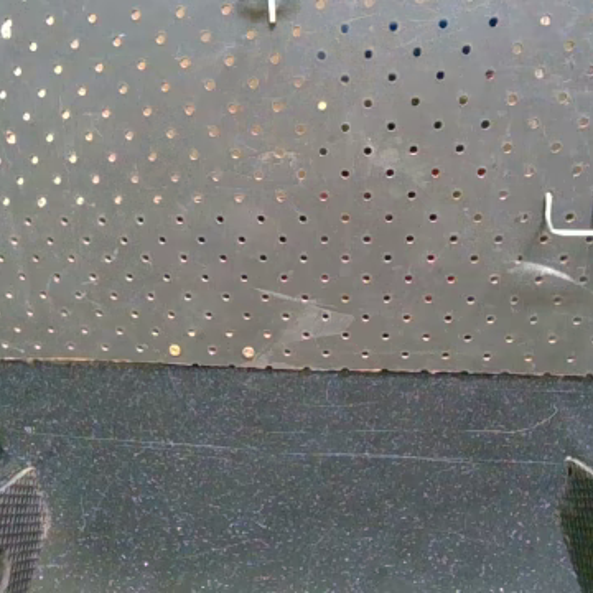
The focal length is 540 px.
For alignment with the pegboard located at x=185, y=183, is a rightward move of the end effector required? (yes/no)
No.
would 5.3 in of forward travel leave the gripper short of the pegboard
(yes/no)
Yes.
